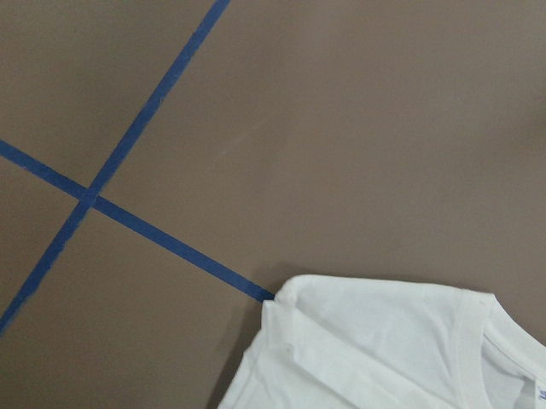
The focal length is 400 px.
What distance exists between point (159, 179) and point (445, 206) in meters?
0.23

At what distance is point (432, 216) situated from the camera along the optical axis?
31.9 centimetres

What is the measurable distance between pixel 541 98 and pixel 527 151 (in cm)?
5.3

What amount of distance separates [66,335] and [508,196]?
35.7cm

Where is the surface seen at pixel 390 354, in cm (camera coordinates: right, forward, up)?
(8.6, 29.4, -11.0)

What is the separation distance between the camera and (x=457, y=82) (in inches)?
13.39

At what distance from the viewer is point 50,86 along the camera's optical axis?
0.943 feet

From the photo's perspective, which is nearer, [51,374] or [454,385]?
[51,374]

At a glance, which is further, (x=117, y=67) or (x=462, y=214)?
(x=462, y=214)

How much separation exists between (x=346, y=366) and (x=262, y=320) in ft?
0.23

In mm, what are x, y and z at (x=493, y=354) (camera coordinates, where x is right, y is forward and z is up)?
(169, 304, -114)

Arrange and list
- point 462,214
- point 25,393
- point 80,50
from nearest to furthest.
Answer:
point 25,393 < point 80,50 < point 462,214

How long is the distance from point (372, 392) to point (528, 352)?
5.17 inches

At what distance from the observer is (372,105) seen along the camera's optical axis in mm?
325

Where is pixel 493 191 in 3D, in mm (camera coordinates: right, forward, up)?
(184, 331, 13)

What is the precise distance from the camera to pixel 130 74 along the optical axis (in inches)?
11.71

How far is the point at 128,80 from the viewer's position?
29.7 centimetres

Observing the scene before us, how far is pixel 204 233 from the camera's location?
291 mm

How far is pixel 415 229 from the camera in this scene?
0.32 meters

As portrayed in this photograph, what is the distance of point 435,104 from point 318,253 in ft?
0.53

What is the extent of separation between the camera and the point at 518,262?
32.6 cm

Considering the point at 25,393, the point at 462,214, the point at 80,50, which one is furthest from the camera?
the point at 462,214

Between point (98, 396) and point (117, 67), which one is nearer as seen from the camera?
point (98, 396)
